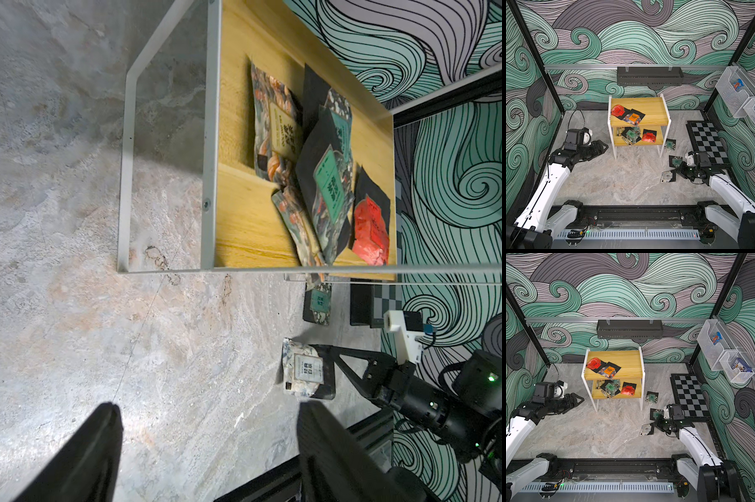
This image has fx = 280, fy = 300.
- From the camera, how far is point x=119, y=457?
- 0.088 m
- How far does the white-label tea bag at x=306, y=370 lie from the point of view of this shot?
- 0.470 m
- Determine whether point x=67, y=483 or point x=258, y=248 is closer to the camera.
- point x=67, y=483
- Is the gap between the camera and point x=247, y=451 smaller than 0.8 m?
- yep
- Can you estimate how far point x=258, y=248 is from the white-label tea bag at x=306, y=370?
- 0.343 m
